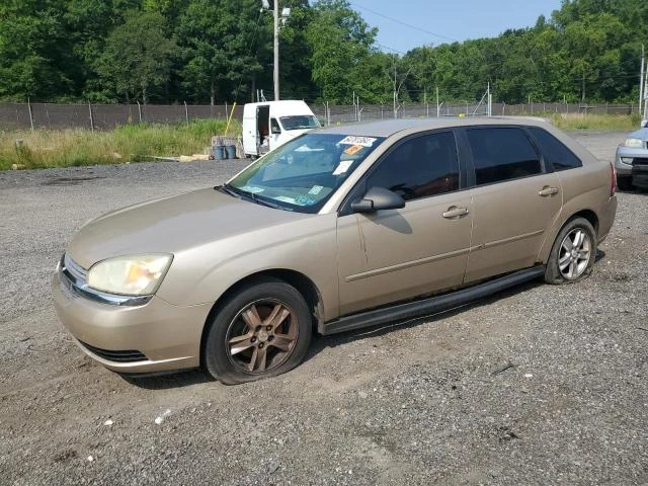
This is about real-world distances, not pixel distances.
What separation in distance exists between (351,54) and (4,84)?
146 ft

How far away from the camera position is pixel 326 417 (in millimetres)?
3352

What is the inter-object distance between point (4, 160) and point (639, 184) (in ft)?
58.9

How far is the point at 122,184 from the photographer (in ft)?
48.0

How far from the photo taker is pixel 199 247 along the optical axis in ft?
11.5

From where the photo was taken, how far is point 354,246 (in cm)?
397

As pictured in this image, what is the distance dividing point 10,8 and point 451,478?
63.5 m

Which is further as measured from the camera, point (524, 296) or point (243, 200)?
point (524, 296)

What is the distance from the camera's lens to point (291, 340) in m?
3.84

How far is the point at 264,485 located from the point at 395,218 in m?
2.09

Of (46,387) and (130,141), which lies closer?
(46,387)

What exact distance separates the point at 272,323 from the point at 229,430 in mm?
764

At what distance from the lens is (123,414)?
3.41m

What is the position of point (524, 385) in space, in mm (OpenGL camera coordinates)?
(1282, -907, -3703)

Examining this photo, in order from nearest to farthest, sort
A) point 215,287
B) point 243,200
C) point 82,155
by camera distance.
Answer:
point 215,287
point 243,200
point 82,155

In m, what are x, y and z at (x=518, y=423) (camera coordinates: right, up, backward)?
(1.10, -1.02, -3.26)

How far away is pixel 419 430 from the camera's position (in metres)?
3.21

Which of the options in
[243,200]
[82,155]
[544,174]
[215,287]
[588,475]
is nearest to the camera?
[588,475]

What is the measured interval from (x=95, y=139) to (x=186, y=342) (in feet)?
66.2

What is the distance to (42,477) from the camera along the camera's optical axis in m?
2.85

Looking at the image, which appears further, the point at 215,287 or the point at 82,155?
the point at 82,155

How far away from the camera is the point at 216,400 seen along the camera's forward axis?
11.6 ft

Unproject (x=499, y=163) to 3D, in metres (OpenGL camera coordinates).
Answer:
(1.48, 0.67, -4.91)
